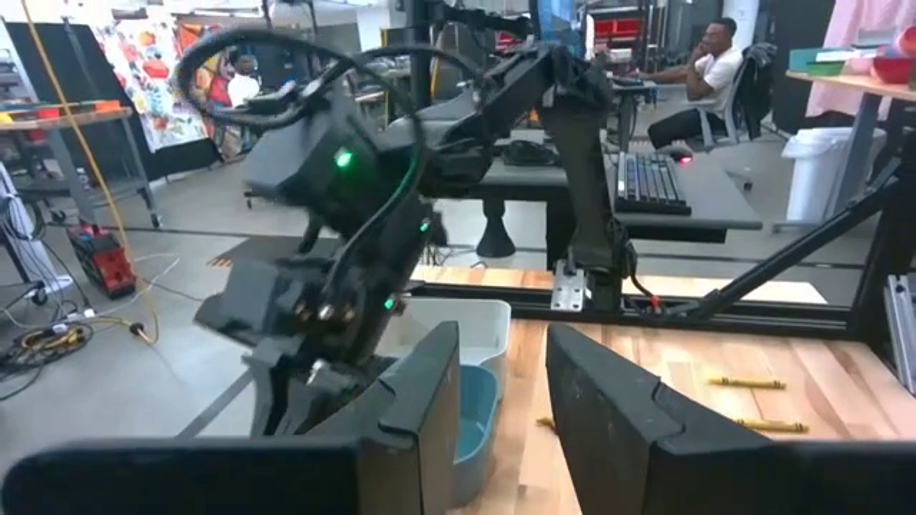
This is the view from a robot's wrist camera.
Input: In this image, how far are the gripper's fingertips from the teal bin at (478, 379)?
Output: 0.442 m
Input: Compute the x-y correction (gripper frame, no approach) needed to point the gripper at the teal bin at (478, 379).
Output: right: 0.008 m; down: 0.256 m
